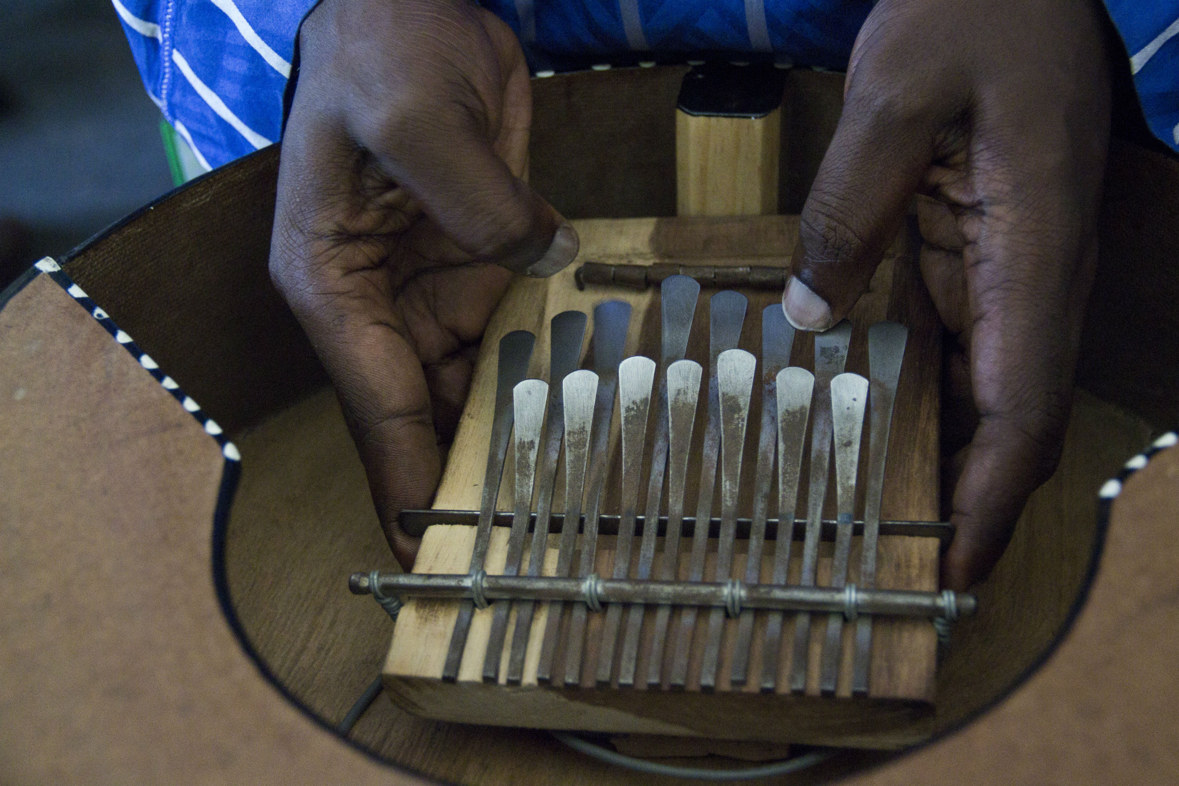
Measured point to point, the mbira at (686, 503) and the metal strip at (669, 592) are 4.9 cm apart.
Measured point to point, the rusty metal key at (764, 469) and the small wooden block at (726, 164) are 15.9 cm apart.
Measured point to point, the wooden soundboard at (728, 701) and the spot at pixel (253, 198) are 24.2 cm apart.
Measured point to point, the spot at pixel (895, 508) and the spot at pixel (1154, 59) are 16.7 cm apart.
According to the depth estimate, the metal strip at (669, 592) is 40.9 cm from the camera.
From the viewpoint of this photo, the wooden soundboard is 40.2 cm away.
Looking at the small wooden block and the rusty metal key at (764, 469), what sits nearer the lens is the rusty metal key.
